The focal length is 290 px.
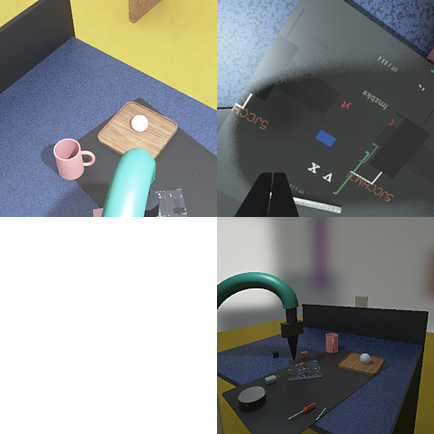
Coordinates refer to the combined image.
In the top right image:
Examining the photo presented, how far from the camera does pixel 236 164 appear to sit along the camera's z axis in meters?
0.135

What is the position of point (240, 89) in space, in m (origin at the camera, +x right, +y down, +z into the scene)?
(-0.042, -0.009, 0.140)

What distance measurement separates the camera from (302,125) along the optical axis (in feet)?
0.436

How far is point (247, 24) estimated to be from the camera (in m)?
0.130

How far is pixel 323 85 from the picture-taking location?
128 millimetres

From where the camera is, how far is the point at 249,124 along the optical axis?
0.426 ft

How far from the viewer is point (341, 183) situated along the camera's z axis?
0.145 metres

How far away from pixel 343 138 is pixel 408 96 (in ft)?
0.115

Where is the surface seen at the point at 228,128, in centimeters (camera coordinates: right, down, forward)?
(-4.5, 0.9, 12.9)

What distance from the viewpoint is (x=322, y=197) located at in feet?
0.481

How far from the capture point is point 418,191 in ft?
0.496
